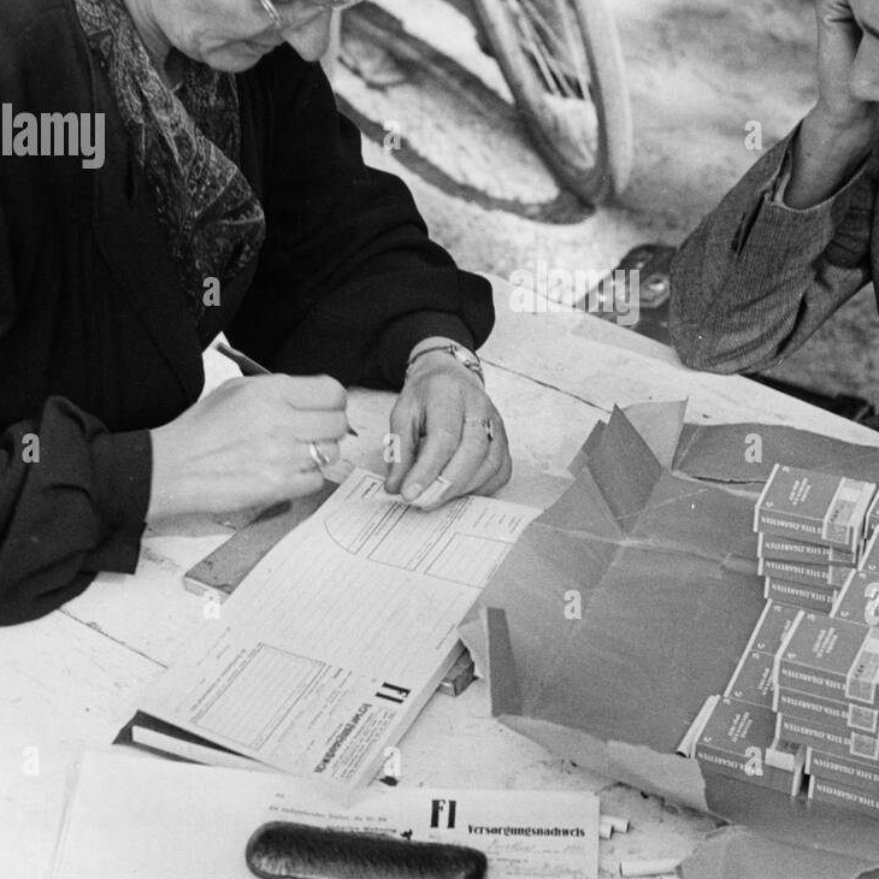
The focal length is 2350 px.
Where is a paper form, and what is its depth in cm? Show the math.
Position in the image: (231, 804)
Edges: (68, 819), (594, 829)
Size in the image = √((594 − 68)² + (829 − 819)²) = 526 px
Physical size ≈ 28.8 cm
Distance from the camera = focal length × physical size ÷ size in the image = 2350 × 28.8 ÷ 526 = 128.7 cm
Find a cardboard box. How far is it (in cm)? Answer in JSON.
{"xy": [842, 661], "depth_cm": 124.9}
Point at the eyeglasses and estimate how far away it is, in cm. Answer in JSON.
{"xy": [308, 1], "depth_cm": 149.3}
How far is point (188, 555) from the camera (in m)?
1.478
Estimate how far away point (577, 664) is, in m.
1.368
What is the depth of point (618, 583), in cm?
143.6
